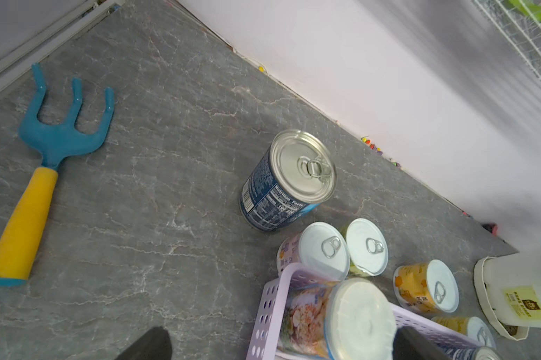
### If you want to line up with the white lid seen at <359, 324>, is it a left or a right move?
right

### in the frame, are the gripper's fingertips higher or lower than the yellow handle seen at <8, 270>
lower

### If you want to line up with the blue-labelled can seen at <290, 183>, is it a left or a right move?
right

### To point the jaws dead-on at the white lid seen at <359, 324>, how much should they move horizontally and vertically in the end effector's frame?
2.4 in to the right / 2.7 in down

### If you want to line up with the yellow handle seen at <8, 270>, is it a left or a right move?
left

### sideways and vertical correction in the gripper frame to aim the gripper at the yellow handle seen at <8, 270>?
8.6 in to the left / 1.7 in down

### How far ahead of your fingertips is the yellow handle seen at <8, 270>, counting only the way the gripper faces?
around 3.4 in

